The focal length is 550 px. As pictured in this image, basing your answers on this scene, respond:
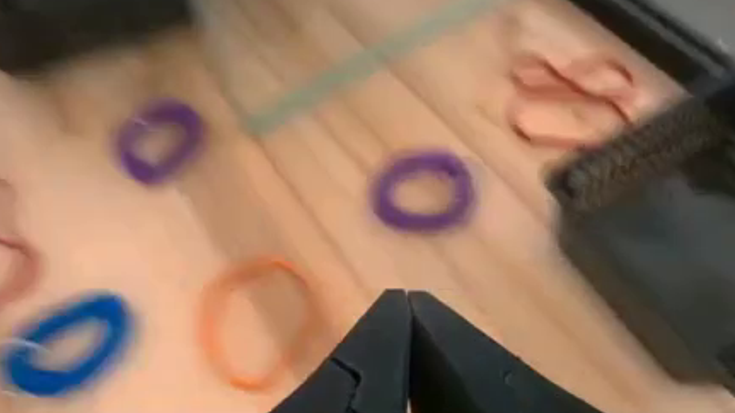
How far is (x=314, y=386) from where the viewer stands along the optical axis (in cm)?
6.6

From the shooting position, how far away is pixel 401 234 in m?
0.282

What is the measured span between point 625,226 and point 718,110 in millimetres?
73

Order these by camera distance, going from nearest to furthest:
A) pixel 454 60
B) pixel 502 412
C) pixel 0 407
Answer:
pixel 502 412
pixel 0 407
pixel 454 60

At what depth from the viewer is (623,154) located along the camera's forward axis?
25.3 cm

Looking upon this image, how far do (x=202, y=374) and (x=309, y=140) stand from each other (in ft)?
0.455

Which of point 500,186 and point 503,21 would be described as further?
point 503,21

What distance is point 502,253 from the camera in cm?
27.6

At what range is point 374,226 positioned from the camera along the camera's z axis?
0.286m

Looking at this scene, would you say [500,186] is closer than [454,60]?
Yes

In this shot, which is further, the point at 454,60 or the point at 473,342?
the point at 454,60

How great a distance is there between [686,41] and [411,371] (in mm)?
323

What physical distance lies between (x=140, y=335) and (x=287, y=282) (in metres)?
0.073

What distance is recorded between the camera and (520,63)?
34.0 cm

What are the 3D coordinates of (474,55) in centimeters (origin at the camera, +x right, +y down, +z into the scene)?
(6.7, -9.4, 34.6)

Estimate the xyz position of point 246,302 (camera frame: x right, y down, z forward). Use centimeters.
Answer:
(-5.9, 4.7, 26.7)

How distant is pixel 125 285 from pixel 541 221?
213mm

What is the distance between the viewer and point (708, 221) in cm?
28.1

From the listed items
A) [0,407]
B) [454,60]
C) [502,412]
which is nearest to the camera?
[502,412]

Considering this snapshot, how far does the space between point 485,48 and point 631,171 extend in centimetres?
12.6

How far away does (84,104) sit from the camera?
33.6 centimetres

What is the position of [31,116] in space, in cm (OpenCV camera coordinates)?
(-20.4, -5.4, 33.2)

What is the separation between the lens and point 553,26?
357 millimetres
